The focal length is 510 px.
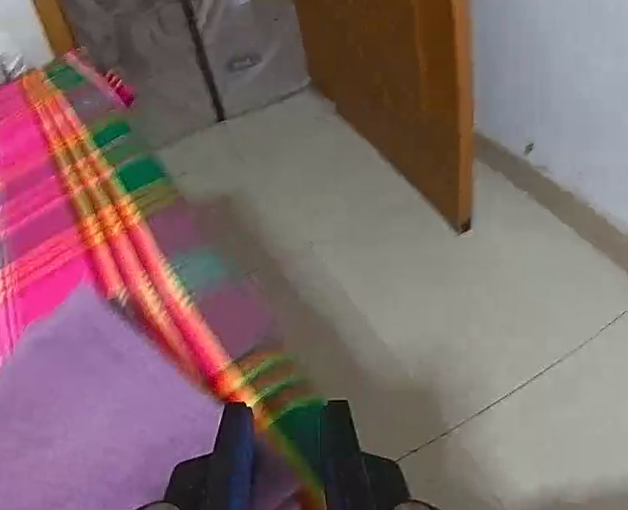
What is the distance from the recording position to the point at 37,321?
0.639ft

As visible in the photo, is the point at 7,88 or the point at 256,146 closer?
the point at 7,88

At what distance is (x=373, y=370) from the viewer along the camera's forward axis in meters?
0.993

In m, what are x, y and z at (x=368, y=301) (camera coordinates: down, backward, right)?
(0.103, -1.126, 0.120)

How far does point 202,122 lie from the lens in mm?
1882

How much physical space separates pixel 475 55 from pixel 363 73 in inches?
12.94

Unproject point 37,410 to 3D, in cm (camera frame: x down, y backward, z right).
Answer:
(5.3, -15.3, -9.6)

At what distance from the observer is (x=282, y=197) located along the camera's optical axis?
1.484 m

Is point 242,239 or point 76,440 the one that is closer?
point 76,440

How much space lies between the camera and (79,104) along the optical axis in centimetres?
39.3

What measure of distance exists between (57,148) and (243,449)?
0.313 m

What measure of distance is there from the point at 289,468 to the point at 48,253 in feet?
0.566

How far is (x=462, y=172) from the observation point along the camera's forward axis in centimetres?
111.7

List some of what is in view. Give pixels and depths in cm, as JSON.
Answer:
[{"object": "tiled floor", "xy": [503, 365], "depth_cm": 93.4}]

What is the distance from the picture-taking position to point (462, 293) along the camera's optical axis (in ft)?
3.570

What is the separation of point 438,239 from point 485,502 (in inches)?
25.84

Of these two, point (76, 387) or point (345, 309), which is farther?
point (345, 309)

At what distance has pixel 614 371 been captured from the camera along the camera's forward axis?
0.862 meters
